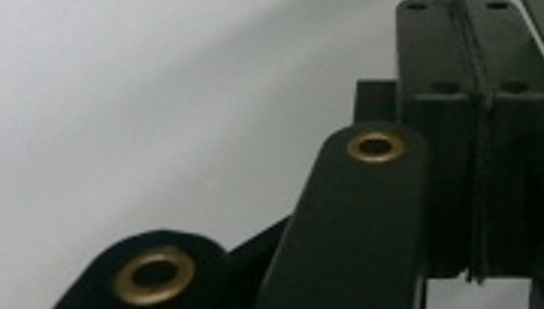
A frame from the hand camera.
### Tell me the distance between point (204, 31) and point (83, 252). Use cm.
4.8 centimeters

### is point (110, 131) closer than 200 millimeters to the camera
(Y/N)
Y

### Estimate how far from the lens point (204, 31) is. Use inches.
5.5 inches

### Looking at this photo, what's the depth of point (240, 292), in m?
0.070 meters

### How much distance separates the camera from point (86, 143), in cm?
13.6 centimeters

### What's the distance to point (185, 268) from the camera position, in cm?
6.7 centimeters

